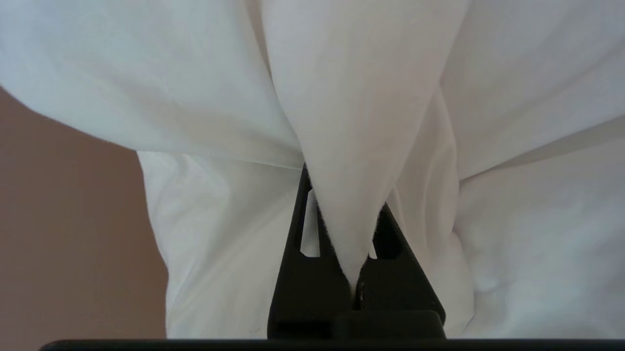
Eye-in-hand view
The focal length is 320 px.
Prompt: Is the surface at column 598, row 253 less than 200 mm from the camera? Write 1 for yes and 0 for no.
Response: 1

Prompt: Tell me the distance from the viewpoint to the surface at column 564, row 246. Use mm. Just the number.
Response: 137

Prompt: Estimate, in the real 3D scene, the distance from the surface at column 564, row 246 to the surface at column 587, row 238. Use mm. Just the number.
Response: 9

